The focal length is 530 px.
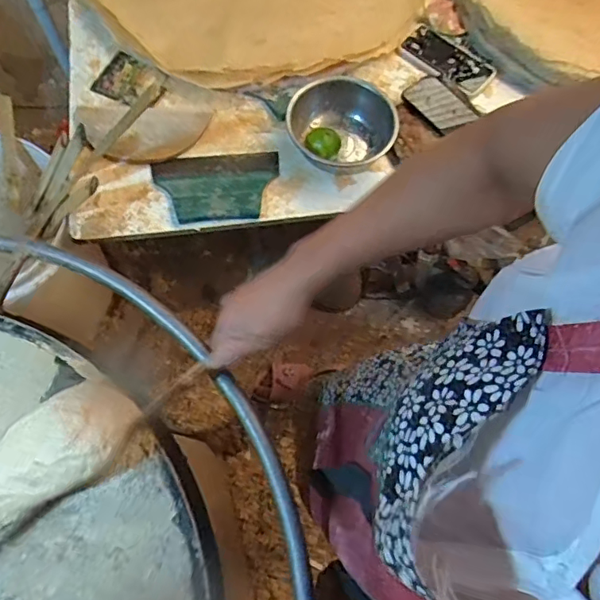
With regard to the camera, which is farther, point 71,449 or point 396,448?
point 71,449

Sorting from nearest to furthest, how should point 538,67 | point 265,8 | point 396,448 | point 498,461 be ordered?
point 498,461 < point 396,448 < point 538,67 < point 265,8

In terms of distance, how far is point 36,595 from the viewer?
45.6 centimetres

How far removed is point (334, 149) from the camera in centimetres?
80.9

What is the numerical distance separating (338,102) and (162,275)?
31.58 inches

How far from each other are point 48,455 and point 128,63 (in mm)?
693

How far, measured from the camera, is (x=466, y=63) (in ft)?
3.006

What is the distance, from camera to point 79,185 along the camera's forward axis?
804 mm

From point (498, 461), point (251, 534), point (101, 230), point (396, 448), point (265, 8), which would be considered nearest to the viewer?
point (498, 461)

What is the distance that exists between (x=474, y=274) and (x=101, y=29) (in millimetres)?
979

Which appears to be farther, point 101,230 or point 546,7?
point 546,7

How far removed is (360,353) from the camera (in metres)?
1.429

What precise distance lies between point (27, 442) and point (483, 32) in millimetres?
923

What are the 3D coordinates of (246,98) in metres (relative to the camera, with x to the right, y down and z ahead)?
(-0.089, -0.334, 0.869)

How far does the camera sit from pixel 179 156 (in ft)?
2.718

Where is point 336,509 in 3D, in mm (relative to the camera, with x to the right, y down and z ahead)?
(37, 212, 551)

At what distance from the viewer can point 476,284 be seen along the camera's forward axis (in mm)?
1312

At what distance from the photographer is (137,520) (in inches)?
19.13

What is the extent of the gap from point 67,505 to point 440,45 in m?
0.902

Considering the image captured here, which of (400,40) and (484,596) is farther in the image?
(400,40)

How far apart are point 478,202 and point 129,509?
0.409m

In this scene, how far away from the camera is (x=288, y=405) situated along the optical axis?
135.4cm

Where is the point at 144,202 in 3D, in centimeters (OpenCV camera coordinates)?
(-23.4, -14.7, 78.9)
